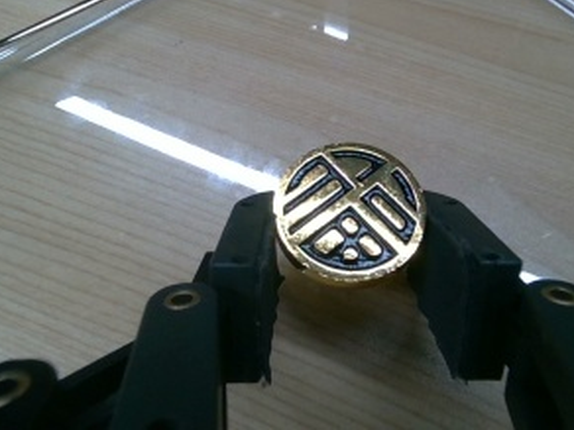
How wide is the gold medallion at (350, 209) from the gripper's point of view?
Answer: About 0.030 m, judging by the image.
